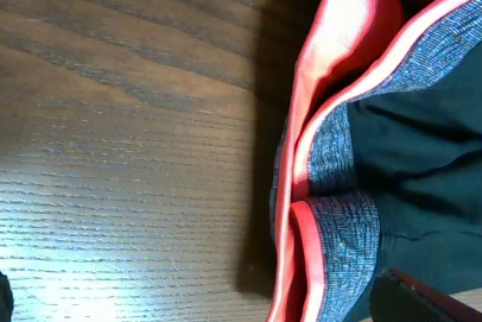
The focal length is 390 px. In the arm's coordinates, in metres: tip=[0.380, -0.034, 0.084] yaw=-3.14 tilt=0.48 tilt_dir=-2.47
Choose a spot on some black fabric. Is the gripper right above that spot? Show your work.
Black fabric: at (463, 141)
Where the gripper would land: (114, 194)
Offset right in the picture ≈ 0.211 m
Offset up in the picture ≈ 0.021 m
Picture right, in the arm's axes = (cos(yaw), sin(yaw)) = (cos(-3.14), sin(-3.14)) = (-1.000, -0.002)
Picture up, in the arm's axes = (-sin(yaw), cos(yaw)) = (0.002, -1.000)
Move = offset right × picture right + offset up × picture up = 0.211 × (-1.000, -0.002) + 0.021 × (0.002, -1.000) = (-0.211, -0.021) m
Target = tip + move = (0.380, -0.034) + (-0.211, -0.021) = (0.169, -0.055) m
Distance to move = √((-0.211)² + (-0.021)²) = 0.212 m
Lined up (within 0.02 m)? 0.212 ≥ 0.02, so no
